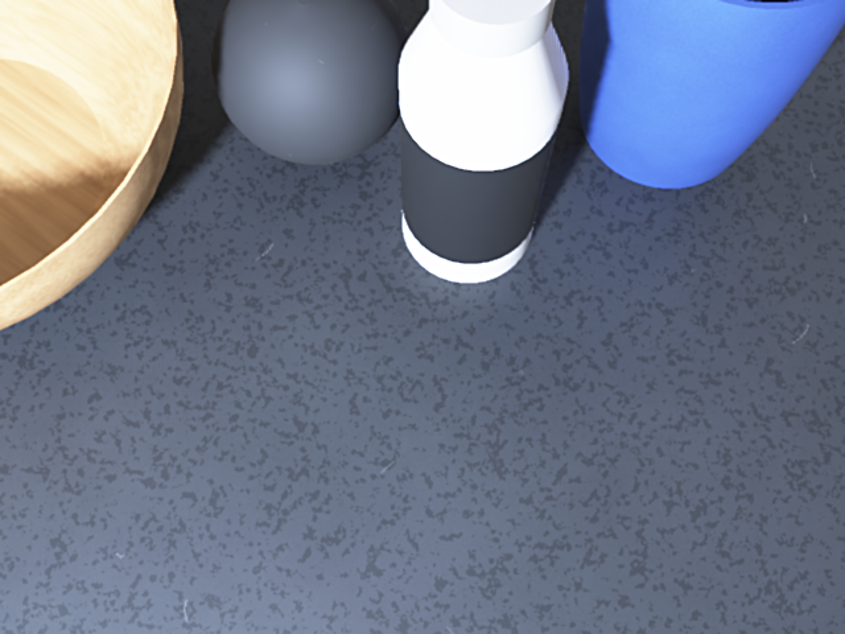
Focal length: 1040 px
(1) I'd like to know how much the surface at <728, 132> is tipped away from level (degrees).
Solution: 85
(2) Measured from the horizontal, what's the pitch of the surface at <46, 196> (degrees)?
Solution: 0
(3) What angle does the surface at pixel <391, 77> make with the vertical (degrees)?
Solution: 25
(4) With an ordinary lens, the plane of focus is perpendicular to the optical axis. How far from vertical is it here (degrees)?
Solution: 69
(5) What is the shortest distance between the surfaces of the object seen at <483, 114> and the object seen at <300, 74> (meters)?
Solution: 0.011
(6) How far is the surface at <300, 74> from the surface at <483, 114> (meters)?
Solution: 0.078
